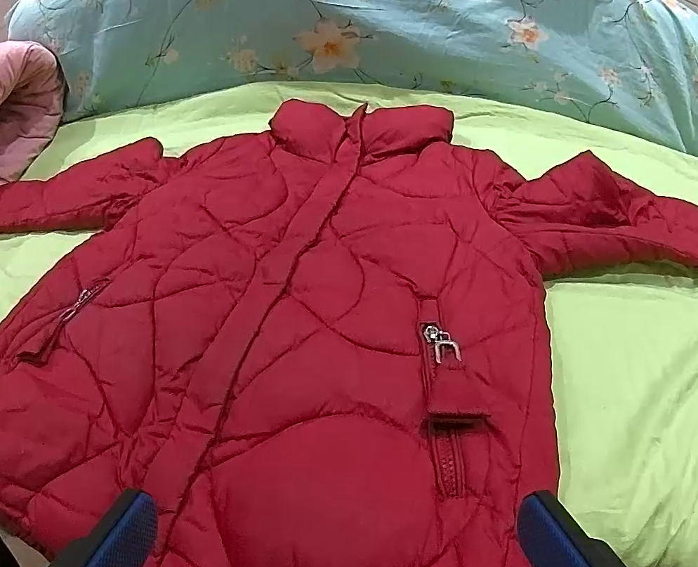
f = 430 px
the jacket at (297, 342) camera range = 255 millimeters
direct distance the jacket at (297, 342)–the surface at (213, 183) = 295 millimeters
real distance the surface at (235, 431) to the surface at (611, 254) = 336 millimeters
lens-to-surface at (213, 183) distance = 474 millimeters
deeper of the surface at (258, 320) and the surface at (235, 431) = The surface at (258, 320)
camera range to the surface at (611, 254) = 335 millimeters
